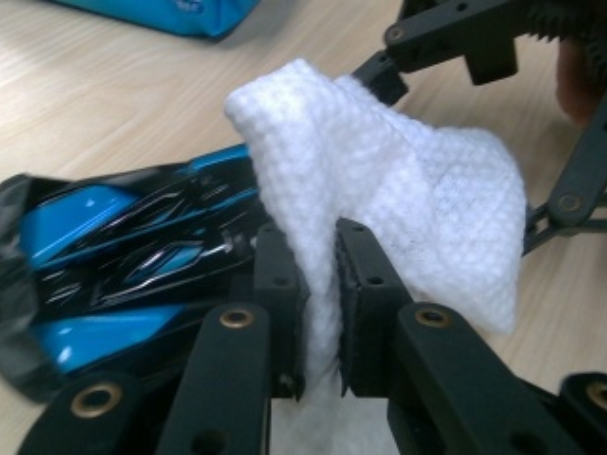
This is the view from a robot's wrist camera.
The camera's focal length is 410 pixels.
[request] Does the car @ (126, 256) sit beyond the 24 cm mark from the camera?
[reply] nope
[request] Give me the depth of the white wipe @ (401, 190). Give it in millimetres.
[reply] ~104 mm
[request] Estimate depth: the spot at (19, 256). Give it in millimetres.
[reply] ~98 mm
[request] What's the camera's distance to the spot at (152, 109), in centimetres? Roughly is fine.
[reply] ~18 cm
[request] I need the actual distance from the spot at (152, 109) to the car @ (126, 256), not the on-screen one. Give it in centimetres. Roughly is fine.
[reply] ~10 cm
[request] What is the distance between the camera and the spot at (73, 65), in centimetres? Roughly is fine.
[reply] ~19 cm
